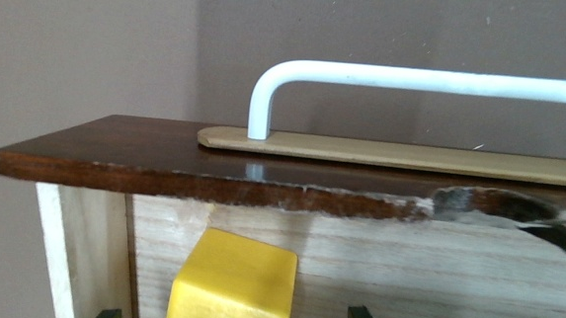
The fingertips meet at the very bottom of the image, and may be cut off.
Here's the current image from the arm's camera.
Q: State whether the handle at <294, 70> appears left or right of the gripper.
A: For the handle at <294, 70>, it's right.
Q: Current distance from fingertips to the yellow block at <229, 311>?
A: Distance is 1.2 cm.
